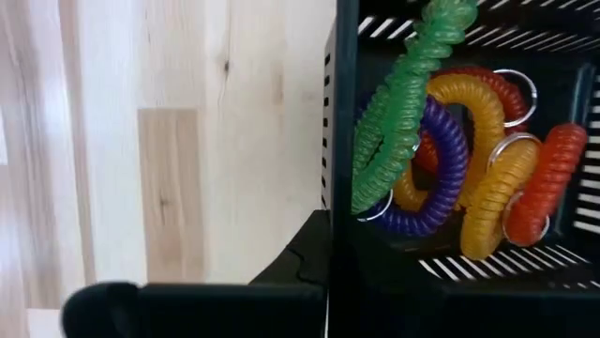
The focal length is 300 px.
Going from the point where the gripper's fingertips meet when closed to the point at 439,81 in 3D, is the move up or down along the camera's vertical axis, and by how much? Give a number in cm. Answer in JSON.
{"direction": "up", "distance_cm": 6.3}

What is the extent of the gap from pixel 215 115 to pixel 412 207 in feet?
0.405

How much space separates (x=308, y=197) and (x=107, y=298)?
0.511 ft

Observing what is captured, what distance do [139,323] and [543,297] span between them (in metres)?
0.047

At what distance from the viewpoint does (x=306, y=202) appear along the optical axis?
0.189 m

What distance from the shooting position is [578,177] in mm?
184

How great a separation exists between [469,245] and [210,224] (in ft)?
0.501

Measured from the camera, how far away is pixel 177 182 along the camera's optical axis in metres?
0.191

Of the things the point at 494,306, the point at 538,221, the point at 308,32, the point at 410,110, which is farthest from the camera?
the point at 308,32

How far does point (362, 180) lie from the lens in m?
0.132

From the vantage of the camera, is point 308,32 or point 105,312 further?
point 308,32

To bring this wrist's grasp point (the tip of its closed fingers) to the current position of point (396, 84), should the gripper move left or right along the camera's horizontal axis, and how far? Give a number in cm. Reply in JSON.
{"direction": "right", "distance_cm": 3.0}

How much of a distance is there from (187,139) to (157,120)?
0.021 m

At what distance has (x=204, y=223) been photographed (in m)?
0.194

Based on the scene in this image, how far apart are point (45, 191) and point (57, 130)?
0.134 feet

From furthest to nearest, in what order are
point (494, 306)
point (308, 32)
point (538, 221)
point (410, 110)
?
point (308, 32), point (538, 221), point (410, 110), point (494, 306)

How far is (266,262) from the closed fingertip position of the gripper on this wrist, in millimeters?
101

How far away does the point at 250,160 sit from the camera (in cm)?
18.7

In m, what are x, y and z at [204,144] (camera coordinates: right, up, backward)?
(-0.059, 0.016, -0.186)

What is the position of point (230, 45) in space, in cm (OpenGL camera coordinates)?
(-4.1, 7.3, -17.7)

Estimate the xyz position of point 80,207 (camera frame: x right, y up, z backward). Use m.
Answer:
(-0.144, -0.024, -0.197)

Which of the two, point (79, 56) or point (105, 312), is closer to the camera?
point (105, 312)

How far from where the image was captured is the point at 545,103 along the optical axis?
175 mm

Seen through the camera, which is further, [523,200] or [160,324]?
[523,200]

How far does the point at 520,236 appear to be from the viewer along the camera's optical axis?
151mm

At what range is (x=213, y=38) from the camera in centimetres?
17.7

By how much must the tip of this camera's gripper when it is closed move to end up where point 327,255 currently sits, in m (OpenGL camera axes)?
(-0.004, -0.001, 0.038)
